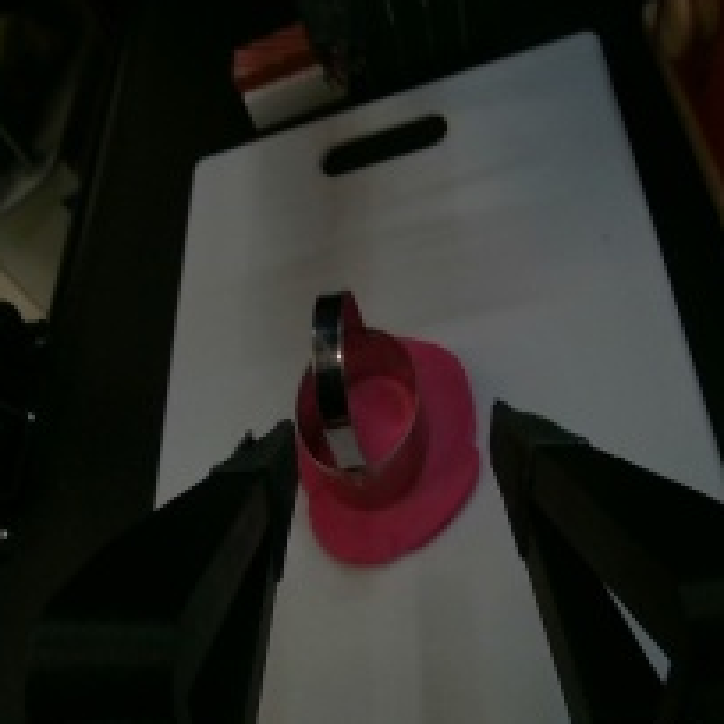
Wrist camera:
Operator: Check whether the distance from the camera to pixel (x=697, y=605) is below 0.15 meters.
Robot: yes
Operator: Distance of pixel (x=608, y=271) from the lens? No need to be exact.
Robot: ~0.27 meters
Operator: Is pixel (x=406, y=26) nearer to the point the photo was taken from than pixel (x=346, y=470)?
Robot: no
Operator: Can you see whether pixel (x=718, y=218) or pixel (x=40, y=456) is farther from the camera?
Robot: pixel (x=40, y=456)
